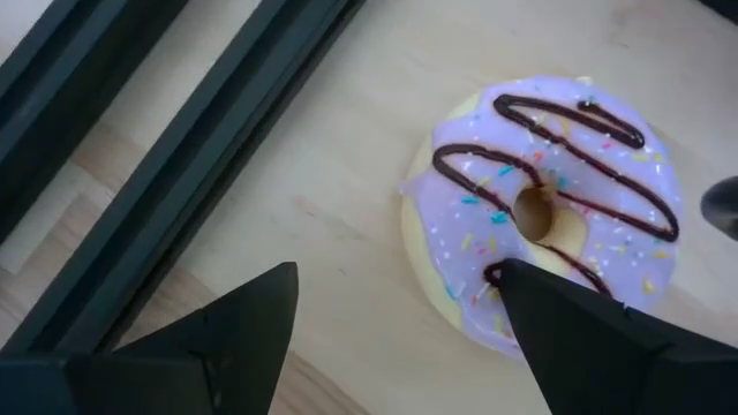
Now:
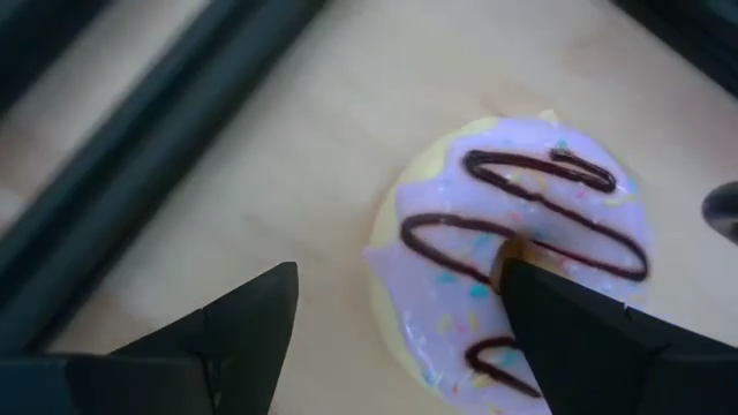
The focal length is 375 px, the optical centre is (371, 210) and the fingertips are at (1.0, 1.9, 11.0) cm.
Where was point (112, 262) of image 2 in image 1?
[184, 243]
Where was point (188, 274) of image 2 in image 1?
[247, 253]
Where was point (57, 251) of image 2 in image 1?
[141, 232]
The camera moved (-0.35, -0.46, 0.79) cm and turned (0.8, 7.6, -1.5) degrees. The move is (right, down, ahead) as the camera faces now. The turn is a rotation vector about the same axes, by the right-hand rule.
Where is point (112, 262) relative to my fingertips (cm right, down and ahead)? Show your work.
Same point in image 1: (184, 243)
Lens distortion: small
Corrected for the turn = (184, 243) rotated by (-0.8, -7.6, 1.5) degrees = (116, 245)
Disparity in y = 245 - 262 = -17 px
Pixels from centre = 245 - 210 = 35 px
Depth = (focal length * move down - pixels from centre * move ahead) / disparity = (375 * (-0.46) - 35 * 0.79) / (-17) = (-172.5 - 27.65) / (-17) = -200.15 / (-17) = 11.8 cm
Right of the camera: about -8.3 cm
Down from the camera: about 1.6 cm
From the fingertips = (right, down, depth) - fingertips = (-8.3, 1.6, 11.8) - (1.0, 1.9, 11.0) = (-9.3, -0.3, 0.8) cm
Between the fingers? no
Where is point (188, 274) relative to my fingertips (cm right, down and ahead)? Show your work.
Same point in image 1: (247, 253)
Lens distortion: small
Corrected for the turn = (247, 253) rotated by (-0.8, -7.6, 1.5) degrees = (187, 257)
Disparity in y = 257 - 274 = -17 px
Pixels from centre = 257 - 210 = 47 px
Depth = (focal length * move down - pixels from centre * move ahead) / disparity = (375 * (-0.46) - 47 * 0.79) / (-17) = (-172.5 - 37.13) / (-17) = -209.63 / (-17) = 12.3 cm
Right of the camera = (x - centre x) * depth / focal length = (188 - 371) * 12.3 / 375 = -6.0 cm
Down from the camera = (y - centre y) * depth / focal length = (274 - 210) * 12.3 / 375 = 2.1 cm
From the fingertips = (right, down, depth) - fingertips = (-6.0, 2.1, 12.3) - (1.0, 1.9, 11.0) = (-7.0, 0.2, 1.3) cm
Between the fingers? no
